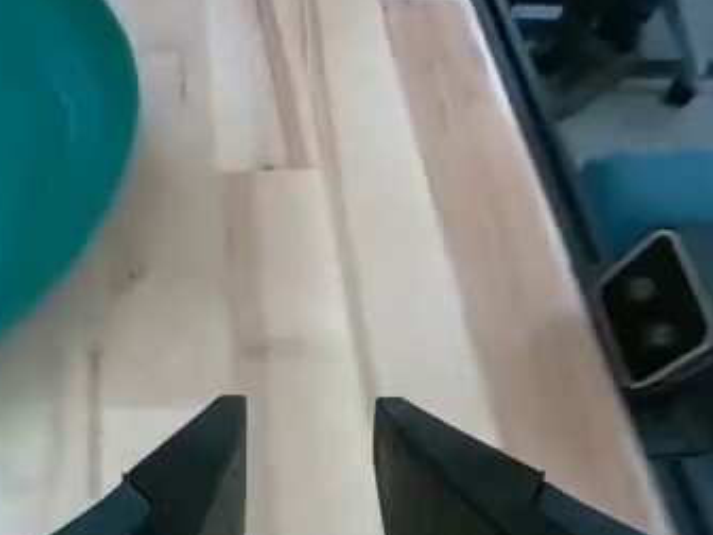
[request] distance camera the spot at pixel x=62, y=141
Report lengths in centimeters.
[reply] Approx. 25.5 cm.
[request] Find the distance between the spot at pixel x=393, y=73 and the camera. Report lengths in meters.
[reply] Approx. 0.336 m.
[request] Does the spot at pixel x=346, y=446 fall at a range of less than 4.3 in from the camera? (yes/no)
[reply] No.
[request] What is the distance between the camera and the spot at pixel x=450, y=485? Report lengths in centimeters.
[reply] Approx. 7.5 cm.
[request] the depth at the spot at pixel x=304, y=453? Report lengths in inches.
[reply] Approx. 8.6 in.
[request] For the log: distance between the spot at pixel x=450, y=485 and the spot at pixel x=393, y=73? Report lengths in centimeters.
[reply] Approx. 28.5 cm.
